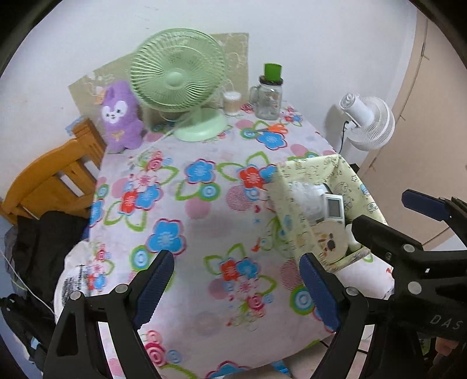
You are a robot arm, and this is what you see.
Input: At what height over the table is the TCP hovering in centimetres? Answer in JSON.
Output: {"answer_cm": 18.7}
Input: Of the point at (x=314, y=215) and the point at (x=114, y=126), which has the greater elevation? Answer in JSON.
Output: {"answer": "point at (x=114, y=126)"}
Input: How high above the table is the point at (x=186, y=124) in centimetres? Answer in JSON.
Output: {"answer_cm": 2.5}
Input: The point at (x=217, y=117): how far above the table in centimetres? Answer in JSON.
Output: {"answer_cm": 2.0}
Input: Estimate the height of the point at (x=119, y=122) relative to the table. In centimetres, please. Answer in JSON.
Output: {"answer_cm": 10.4}
